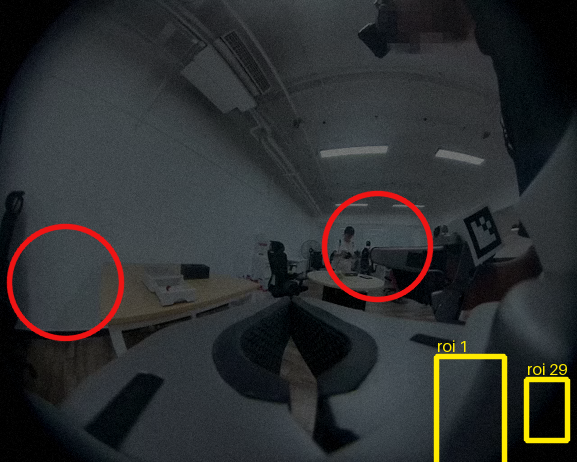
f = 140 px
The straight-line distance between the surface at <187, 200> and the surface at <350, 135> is 11 feet.
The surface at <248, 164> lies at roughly 8 feet from the camera.
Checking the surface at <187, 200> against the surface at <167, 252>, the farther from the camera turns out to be the surface at <187, 200>.
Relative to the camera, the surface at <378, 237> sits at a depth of 16 feet.
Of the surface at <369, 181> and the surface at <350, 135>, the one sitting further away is the surface at <369, 181>.
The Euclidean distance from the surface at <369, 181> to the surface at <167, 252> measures 18 feet.
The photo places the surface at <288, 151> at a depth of 9 feet.
